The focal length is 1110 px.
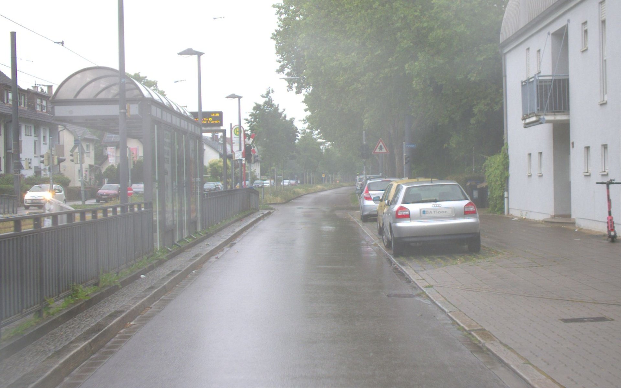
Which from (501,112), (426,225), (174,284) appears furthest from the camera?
(501,112)

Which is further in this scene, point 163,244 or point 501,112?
point 501,112

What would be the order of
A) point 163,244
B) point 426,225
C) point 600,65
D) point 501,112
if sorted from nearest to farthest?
1. point 163,244
2. point 426,225
3. point 600,65
4. point 501,112

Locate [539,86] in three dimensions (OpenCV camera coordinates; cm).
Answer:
(600, -267, 2879)

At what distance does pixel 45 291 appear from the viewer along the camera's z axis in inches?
398

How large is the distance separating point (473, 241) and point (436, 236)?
81 centimetres

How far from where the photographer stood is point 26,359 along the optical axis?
8.71m

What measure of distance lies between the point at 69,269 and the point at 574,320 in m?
5.25

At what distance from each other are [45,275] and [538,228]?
19795 millimetres

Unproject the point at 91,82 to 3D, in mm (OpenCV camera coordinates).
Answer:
(-4066, -2007, 20773)

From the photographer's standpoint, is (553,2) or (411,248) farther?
(553,2)

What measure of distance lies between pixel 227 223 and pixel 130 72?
12800 mm

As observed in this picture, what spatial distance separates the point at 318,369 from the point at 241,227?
22.9 metres

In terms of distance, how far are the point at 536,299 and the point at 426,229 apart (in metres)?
7.31

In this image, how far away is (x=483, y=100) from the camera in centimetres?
4112

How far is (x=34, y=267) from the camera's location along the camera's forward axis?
9616mm

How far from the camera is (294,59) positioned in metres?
72.5

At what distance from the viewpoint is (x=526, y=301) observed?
534 inches

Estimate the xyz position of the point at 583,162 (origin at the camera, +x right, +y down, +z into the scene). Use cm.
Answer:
(688, -68, 2769)

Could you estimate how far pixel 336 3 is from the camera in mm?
50273

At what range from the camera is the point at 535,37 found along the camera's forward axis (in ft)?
109

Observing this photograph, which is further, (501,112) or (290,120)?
(290,120)

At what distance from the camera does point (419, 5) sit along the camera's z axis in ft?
139
